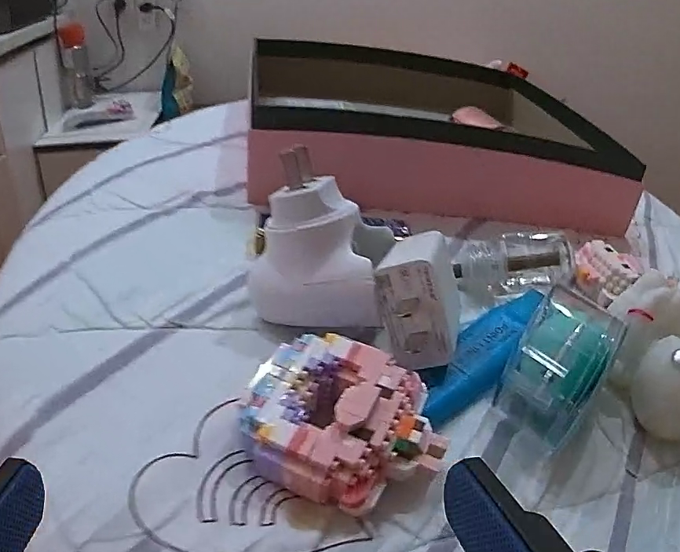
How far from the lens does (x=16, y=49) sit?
2.775 ft

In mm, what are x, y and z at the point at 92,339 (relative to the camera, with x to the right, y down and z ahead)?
(-93, 23, 164)

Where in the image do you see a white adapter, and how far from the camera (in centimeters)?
(417,295), 16.3 centimeters

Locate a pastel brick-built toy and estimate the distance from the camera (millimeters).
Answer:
[338, 425], 127 millimeters

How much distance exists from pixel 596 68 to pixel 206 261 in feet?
5.715

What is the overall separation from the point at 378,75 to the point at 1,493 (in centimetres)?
46.0

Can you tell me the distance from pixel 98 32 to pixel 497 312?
55.76 inches

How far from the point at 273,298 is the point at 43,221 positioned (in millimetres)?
150

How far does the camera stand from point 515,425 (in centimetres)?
16.1

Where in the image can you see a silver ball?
(676, 382)

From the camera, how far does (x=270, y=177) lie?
0.262 meters

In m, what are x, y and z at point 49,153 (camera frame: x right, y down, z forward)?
(-0.686, -0.317, 0.996)

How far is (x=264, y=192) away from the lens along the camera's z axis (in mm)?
266

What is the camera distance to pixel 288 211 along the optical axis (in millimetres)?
172

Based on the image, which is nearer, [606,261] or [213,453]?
[213,453]

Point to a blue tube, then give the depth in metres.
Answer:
(483,355), 0.176 metres

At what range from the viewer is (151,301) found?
187 millimetres

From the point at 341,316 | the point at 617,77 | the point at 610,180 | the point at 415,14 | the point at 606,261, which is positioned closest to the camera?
the point at 341,316

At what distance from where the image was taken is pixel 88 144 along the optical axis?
3.293ft

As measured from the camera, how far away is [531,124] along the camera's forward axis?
1.443 ft

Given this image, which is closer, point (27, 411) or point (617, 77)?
point (27, 411)
